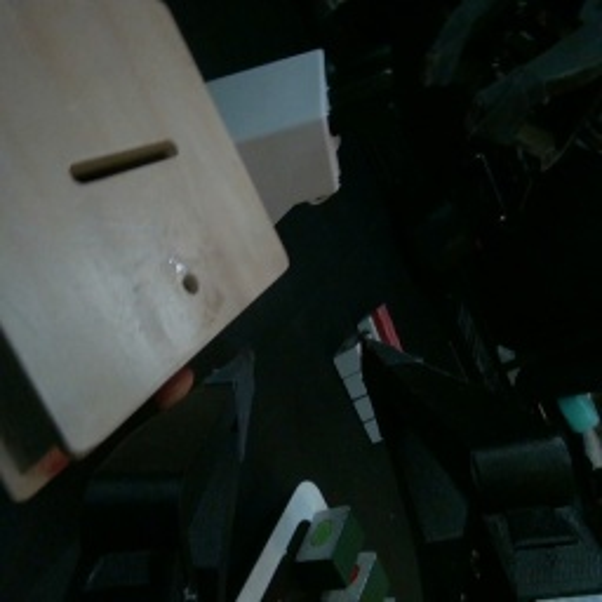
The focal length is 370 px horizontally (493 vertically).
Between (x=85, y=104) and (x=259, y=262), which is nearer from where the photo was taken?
(x=85, y=104)

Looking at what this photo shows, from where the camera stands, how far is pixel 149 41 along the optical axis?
18.7 centimetres

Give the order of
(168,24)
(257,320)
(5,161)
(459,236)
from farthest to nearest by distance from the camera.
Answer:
(459,236), (257,320), (168,24), (5,161)

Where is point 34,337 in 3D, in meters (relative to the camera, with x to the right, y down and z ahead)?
(-0.089, 0.008, 0.122)

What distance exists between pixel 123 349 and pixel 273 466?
0.19m

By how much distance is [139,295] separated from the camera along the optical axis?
0.15 meters

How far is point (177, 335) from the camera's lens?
15.9 centimetres

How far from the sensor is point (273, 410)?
32.2cm

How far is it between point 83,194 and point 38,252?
0.085 ft

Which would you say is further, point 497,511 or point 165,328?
point 165,328

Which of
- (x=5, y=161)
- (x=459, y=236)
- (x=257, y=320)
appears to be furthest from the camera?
(x=459, y=236)

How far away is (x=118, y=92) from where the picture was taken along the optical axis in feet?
0.54

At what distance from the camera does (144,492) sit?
70 millimetres

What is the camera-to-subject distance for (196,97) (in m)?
0.20

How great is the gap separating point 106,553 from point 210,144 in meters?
0.17

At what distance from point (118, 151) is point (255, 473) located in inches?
7.94

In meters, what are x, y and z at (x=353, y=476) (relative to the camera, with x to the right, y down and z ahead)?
(0.051, 0.128, 0.365)

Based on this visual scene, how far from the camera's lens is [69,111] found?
0.483ft

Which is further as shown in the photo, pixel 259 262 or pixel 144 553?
pixel 259 262

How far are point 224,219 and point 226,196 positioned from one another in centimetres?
1.2

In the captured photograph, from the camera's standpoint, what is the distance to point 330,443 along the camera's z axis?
1.167ft

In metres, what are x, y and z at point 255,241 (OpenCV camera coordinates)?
(-0.027, -0.027, 0.212)

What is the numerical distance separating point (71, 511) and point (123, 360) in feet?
0.35
